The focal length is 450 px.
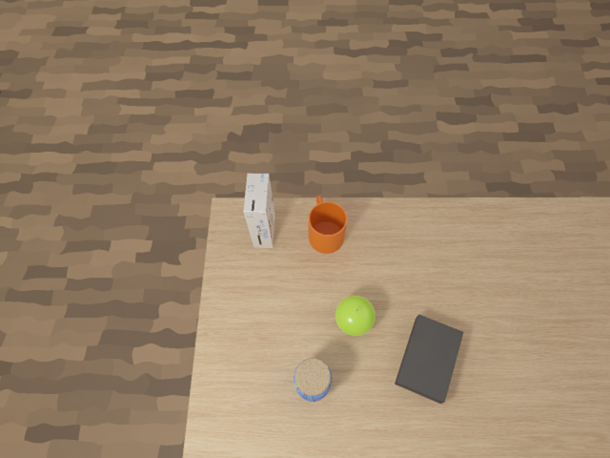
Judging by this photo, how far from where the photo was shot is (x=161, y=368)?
61.15 inches

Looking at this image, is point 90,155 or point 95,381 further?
point 90,155

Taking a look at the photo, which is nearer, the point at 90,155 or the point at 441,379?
the point at 441,379

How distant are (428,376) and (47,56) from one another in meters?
2.327

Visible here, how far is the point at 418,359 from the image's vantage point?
0.895m

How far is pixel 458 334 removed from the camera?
3.004ft

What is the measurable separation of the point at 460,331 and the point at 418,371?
0.123 metres

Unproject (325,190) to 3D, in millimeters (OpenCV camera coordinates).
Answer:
(85, -160, 1860)

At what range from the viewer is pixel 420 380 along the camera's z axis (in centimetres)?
87.7

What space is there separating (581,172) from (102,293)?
1.991 metres

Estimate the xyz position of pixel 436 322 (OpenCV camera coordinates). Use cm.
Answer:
(27.1, 19.4, 92.7)

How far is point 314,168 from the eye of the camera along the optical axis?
1.909 metres

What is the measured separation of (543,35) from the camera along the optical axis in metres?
2.237

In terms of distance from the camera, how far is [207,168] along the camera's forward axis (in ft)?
6.287

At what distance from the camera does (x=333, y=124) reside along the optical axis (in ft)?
6.597

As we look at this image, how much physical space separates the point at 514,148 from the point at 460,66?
50.8cm

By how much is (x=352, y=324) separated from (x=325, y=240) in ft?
0.620

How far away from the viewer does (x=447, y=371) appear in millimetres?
884

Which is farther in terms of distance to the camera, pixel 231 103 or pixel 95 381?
pixel 231 103

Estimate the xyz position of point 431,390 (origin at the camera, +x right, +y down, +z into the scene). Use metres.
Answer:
(0.245, 0.313, 0.869)

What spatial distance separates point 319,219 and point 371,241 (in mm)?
131

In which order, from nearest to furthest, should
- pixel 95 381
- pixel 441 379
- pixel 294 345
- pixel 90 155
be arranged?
pixel 441 379, pixel 294 345, pixel 95 381, pixel 90 155

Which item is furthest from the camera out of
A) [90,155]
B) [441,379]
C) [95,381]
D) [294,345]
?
[90,155]
